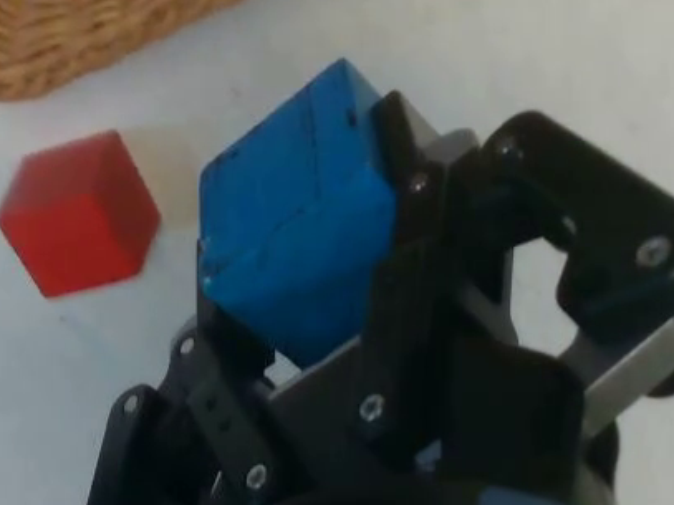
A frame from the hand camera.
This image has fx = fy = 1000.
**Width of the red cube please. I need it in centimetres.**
6.7 centimetres.

